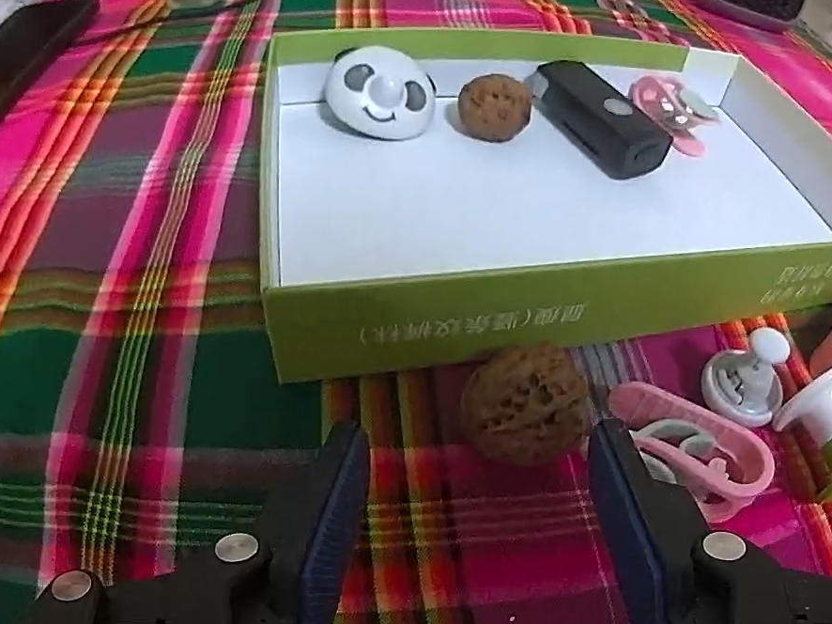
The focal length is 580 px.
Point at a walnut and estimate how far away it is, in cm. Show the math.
Position in the image: (495, 103)
Opposite edges: (458, 100), (530, 115)
Size in the image = sqrt((530 - 458)^2 + (115 - 100)^2) = 74 px
Real size: about 3.0 cm
Distance = focal length * real size / size in the image = 580 * 3.0 / 74 = 23.5 cm
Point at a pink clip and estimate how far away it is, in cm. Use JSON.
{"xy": [670, 103], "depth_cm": 25.2}
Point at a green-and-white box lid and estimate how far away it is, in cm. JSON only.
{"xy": [570, 308], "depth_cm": 15.0}
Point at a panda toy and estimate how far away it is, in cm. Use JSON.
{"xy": [380, 94], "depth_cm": 21.2}
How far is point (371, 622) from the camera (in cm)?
10.9
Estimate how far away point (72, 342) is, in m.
0.141
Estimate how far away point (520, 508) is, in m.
0.133
